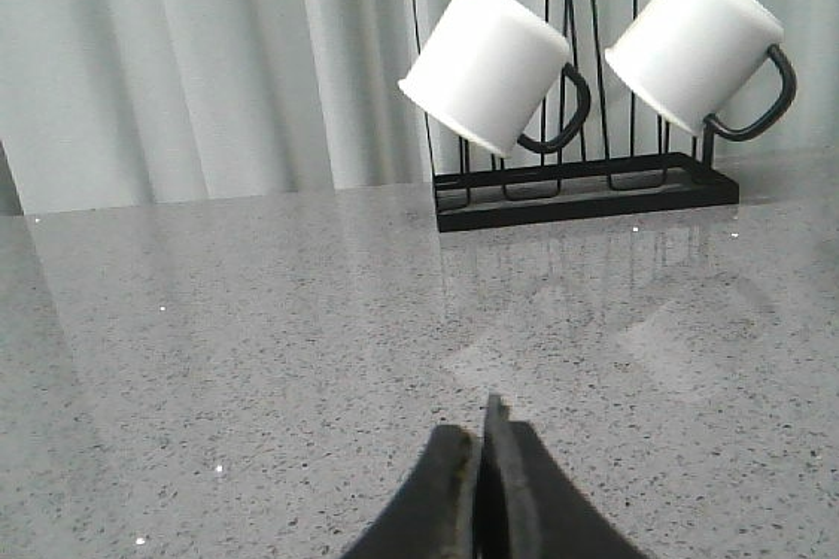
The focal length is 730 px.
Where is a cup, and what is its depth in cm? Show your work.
Location: (492, 58)
Edge pixels: (433, 31), (578, 128)
Size in the image = sqrt((578 - 433)^2 + (128 - 31)^2) = 174 px
Actual size ≈ 12.2 cm
Distance from the camera = focal length * actual size / size in the image = 730 * 12.2 / 174 = 51.2 cm
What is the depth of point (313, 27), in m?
0.650
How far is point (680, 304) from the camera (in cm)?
39.4
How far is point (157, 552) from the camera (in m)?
0.242
